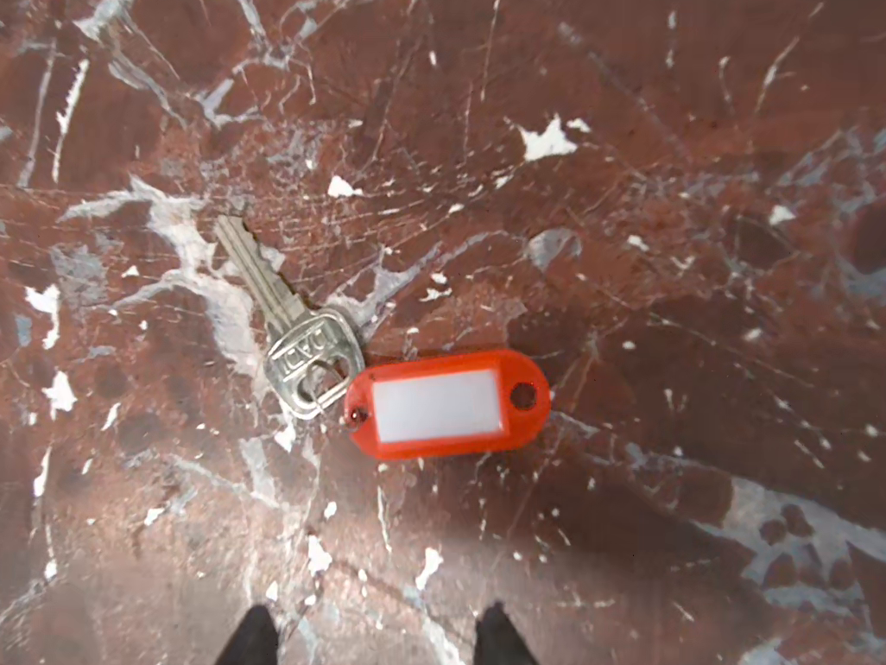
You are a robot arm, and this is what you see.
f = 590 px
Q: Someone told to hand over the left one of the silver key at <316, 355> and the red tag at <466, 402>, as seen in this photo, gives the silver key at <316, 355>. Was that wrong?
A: No.
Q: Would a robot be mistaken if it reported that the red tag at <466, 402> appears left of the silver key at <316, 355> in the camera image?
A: Yes.
